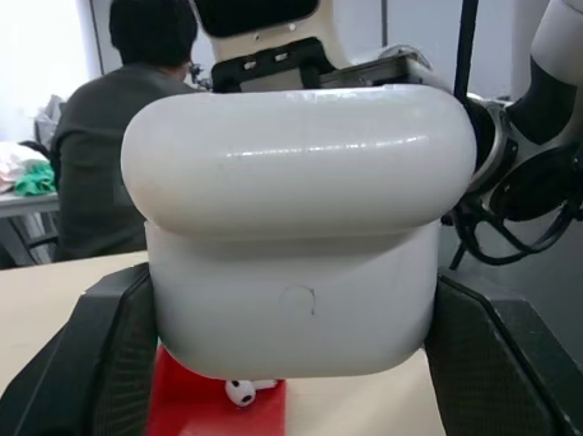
How far off is pixel (239, 346) from whoever took this picture? Measure in cm. A rough figure will do. Digits only.
9
How far off is pixel (421, 150) from whoever took this picture? Measure in cm. A rough figure will do. Digits only.
8
How far off is pixel (404, 155) from whoever took this picture? Measure in cm. A rough figure will do. Digits only.
7
How far off is pixel (285, 425) from whoever took this picture? Measure in cm. A rough figure will do. Digits only.
30
